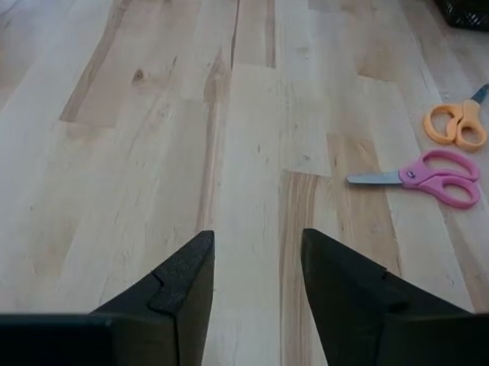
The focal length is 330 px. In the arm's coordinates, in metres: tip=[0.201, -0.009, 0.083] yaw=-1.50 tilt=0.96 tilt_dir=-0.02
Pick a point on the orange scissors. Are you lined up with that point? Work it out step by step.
Orange scissors: at (463, 111)
Spot straight below the gripper: (224, 314)
Gap right in the picture ≈ 0.232 m
Gap up in the picture ≈ 0.195 m
Picture right, in the arm's axes = (cos(yaw), sin(yaw)) = (cos(-1.50), sin(-1.50)) = (0.071, -0.997)
Picture up, in the arm's axes = (-sin(yaw), cos(yaw)) = (0.997, 0.071)
Move = gap right × picture right + gap up × picture up = 0.232 × (0.071, -0.997) + 0.195 × (0.997, 0.071) = (0.211, -0.217) m
Target = tip + move = (0.201, -0.009) + (0.211, -0.217) = (0.412, -0.226) m
Length of the move = √(0.211² + (-0.217)²) = 0.303 m
Lined up (within 0.02 m)? 0.303 ≥ 0.02, so no
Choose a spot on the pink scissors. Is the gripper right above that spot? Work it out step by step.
Pink scissors: at (417, 177)
Spot straight below the gripper: (224, 314)
Gap right in the picture ≈ 0.153 m
Gap up in the picture ≈ 0.108 m
Picture right, in the arm's axes = (cos(yaw), sin(yaw)) = (cos(-1.50), sin(-1.50)) = (0.071, -0.997)
Picture up, in the arm's axes = (-sin(yaw), cos(yaw)) = (0.997, 0.071)
Move = gap right × picture right + gap up × picture up = 0.153 × (0.071, -0.997) + 0.108 × (0.997, 0.071) = (0.119, -0.145) m
Target = tip + move = (0.201, -0.009) + (0.119, -0.145) = (0.320, -0.154) m
Length of the move = √(0.119² + (-0.145)²) = 0.188 m
Lined up (within 0.02 m)? 0.188 ≥ 0.02, so no
